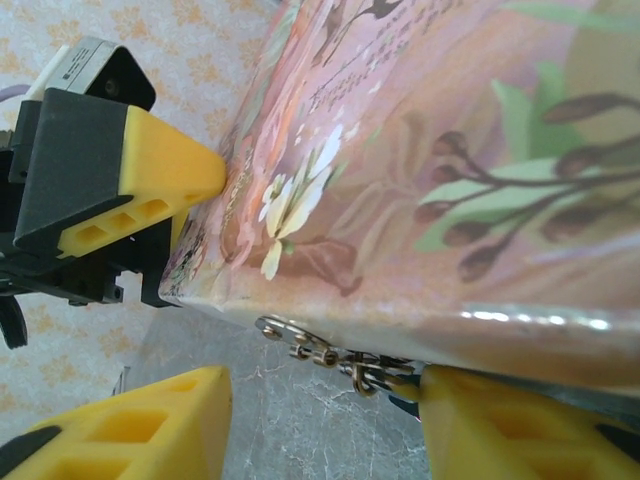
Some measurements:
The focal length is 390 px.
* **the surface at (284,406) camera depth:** 8.3 in
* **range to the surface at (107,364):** 26.9 in
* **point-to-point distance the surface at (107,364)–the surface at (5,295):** 23.2 in
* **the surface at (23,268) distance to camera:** 5.3 in
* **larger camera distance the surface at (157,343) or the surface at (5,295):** the surface at (157,343)
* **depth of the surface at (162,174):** 5.2 in
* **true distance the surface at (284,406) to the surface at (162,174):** 5.6 in
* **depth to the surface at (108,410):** 2.8 in
